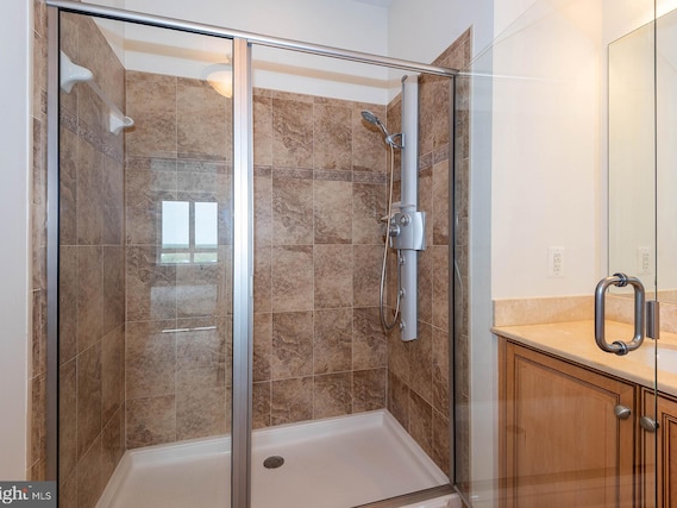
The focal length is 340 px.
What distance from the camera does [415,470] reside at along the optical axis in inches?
69.2

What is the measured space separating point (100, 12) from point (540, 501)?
2.24 m

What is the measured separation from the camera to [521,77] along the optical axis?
52.1 inches

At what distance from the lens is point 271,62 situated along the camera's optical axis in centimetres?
209

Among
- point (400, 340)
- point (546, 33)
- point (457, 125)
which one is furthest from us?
point (400, 340)

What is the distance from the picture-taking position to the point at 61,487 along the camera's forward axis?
115cm

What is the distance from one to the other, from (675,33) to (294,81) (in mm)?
1785

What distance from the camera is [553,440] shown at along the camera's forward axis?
112cm

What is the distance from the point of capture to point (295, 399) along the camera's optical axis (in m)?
2.14

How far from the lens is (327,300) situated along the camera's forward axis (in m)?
2.20

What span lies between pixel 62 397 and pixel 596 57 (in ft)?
7.58

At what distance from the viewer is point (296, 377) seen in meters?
2.15

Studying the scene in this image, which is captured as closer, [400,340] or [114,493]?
[114,493]

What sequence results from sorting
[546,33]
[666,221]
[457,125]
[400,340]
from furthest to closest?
[400,340]
[457,125]
[546,33]
[666,221]

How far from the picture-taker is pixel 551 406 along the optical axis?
1.12 meters

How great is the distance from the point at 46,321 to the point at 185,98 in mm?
903

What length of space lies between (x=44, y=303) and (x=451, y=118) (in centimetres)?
174

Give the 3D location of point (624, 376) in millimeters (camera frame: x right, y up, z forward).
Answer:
(776, -333, 881)

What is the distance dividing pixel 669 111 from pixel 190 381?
1.98m

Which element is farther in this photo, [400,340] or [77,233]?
[400,340]

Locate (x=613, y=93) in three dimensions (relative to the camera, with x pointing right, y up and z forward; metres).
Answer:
(1.06, 0.62, 1.25)

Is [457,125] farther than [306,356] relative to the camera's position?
No

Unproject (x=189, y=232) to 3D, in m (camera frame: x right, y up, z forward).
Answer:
(-0.56, 0.08, 1.32)
